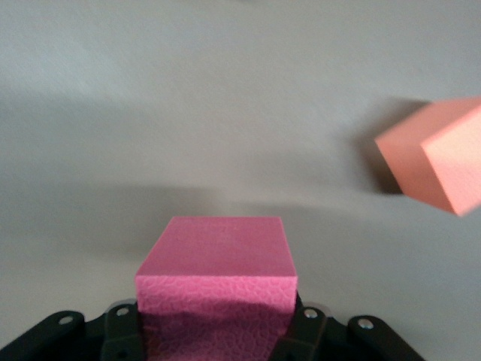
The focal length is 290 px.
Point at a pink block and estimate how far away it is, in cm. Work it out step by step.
Pixel: (216, 281)
Edge pixels: (137, 289), (296, 289)
Apparent size = 296 − 137 = 159 px
Actual size ≈ 6.0 cm
Depth = focal length × actual size ÷ apparent size = 290 × 6.0 ÷ 159 = 10.9 cm
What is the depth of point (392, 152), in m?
0.23
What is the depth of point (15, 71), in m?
0.22
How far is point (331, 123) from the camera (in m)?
0.24
